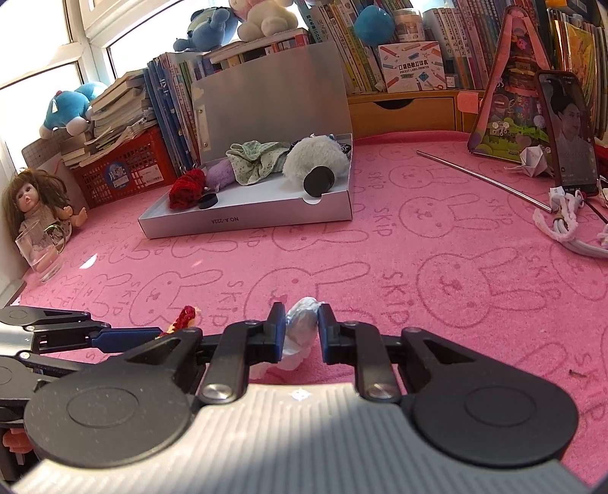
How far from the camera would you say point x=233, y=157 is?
44.3 centimetres
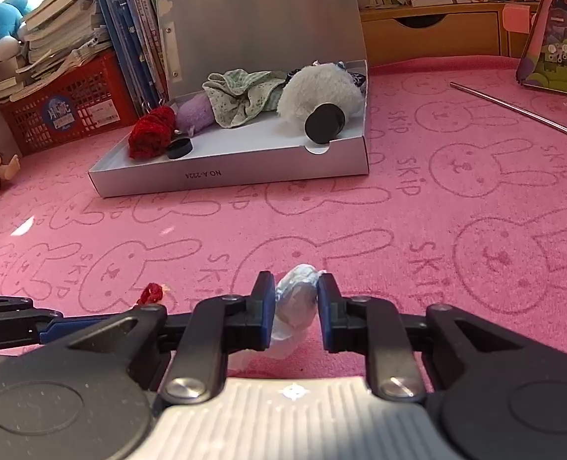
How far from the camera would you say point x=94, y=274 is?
27.9 centimetres
